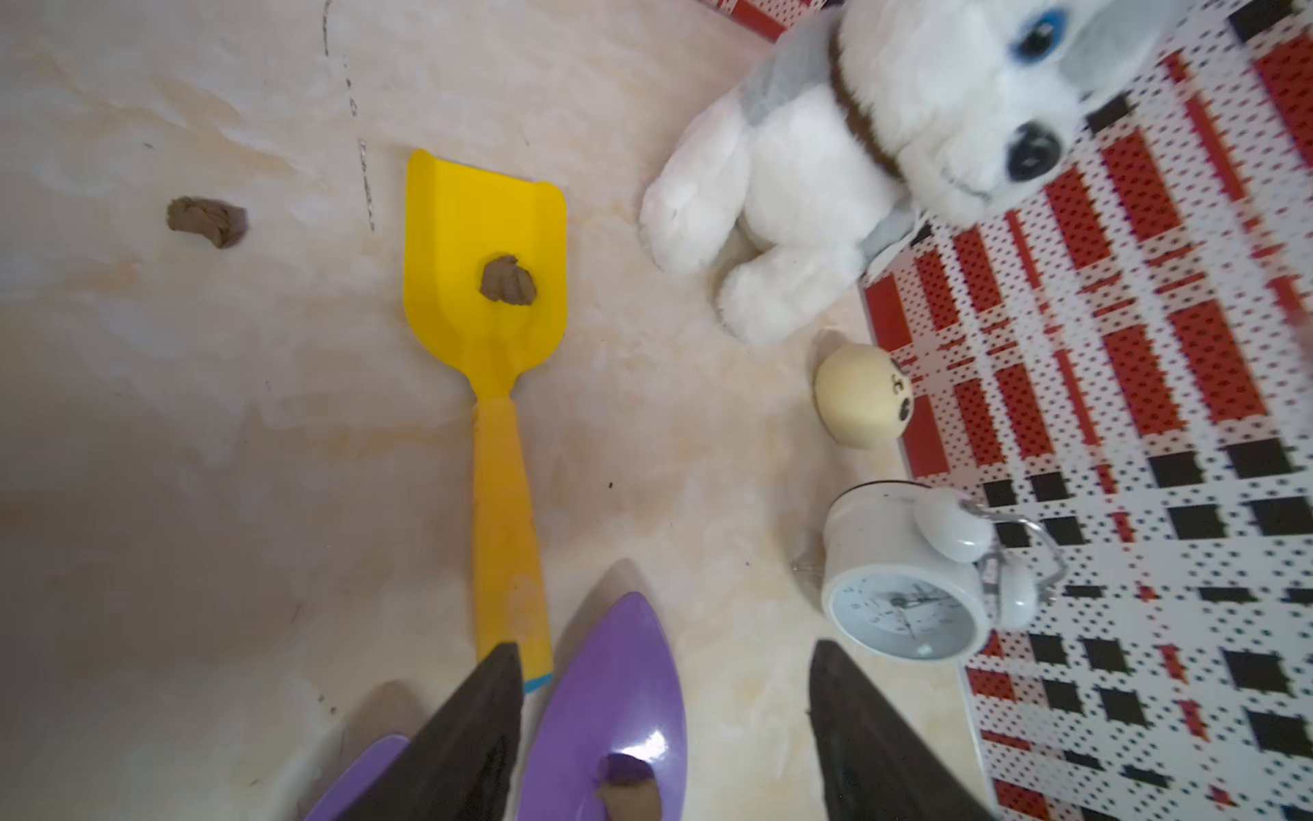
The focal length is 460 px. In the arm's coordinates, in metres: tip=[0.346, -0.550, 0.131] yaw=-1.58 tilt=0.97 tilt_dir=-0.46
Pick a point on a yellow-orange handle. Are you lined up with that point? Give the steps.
Yellow-orange handle: pixel (508, 568)
Spot straight below the gripper: (535, 638)
Offset right in the picture ≈ -0.010 m
Offset up in the picture ≈ 0.022 m
Picture right, in the arm's axes = (cos(yaw), sin(yaw)) = (cos(-1.58), sin(-1.58)) = (-0.009, -1.000)
Picture up, in the arm's axes = (-sin(yaw), cos(yaw)) = (1.000, -0.009)
Move = offset right × picture right + offset up × picture up = -0.010 × (-0.009, -1.000) + 0.022 × (1.000, -0.009) = (0.022, 0.010) m
New position = tip + move = (0.346, -0.550) + (0.022, 0.010) = (0.368, -0.540) m
Length of the move = √(0.022² + 0.010²) = 0.024 m
Lined up (within 0.02 m)? 0.024 ≥ 0.02, so no
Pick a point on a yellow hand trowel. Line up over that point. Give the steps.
Yellow hand trowel: pixel (476, 215)
Spot straight below the gripper: (535, 638)
Offset right in the picture ≈ -0.039 m
Offset up in the picture ≈ 0.163 m
Picture right, in the arm's axes = (cos(yaw), sin(yaw)) = (cos(-1.58), sin(-1.58)) = (-0.009, -1.000)
Picture up, in the arm's axes = (-sin(yaw), cos(yaw)) = (1.000, -0.009)
Move = offset right × picture right + offset up × picture up = -0.039 × (-0.009, -1.000) + 0.163 × (1.000, -0.009) = (0.163, 0.038) m
New position = tip + move = (0.346, -0.550) + (0.163, 0.038) = (0.509, -0.512) m
Length of the move = √(0.163² + 0.038²) = 0.167 m
Lined up already (within 0.02 m)? 0.167 ≥ 0.02, so no
